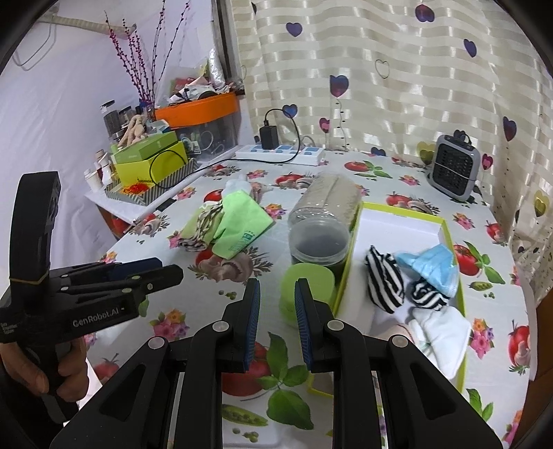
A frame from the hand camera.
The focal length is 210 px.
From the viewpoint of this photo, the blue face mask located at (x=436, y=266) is 0.171 meters away.
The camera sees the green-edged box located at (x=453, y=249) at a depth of 0.217 meters.
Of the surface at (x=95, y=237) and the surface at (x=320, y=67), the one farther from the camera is the surface at (x=95, y=237).
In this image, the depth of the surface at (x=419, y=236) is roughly 0.287 meters.
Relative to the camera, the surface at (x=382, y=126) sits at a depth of 0.473 meters.
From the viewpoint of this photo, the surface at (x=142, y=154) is 0.486 meters away.
